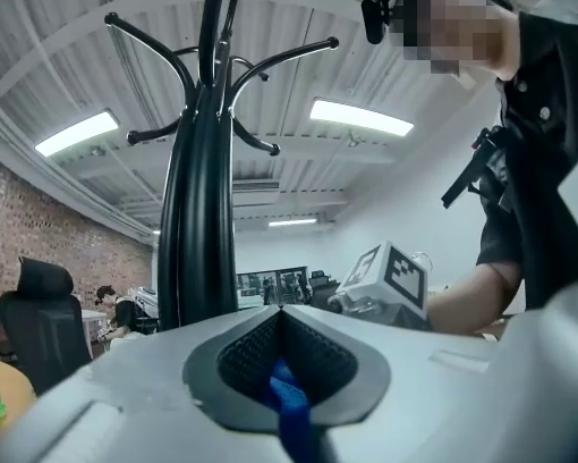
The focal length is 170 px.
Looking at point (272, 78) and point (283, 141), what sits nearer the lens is point (272, 78).
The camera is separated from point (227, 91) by 0.5 feet.
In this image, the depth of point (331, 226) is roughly 16.1 feet.
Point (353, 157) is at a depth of 7.9 feet.
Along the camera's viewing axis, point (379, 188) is 10.3 feet out.
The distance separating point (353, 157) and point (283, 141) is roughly 3.5 feet.
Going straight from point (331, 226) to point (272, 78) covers 13.3 feet.
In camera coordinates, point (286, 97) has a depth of 5.3 feet.
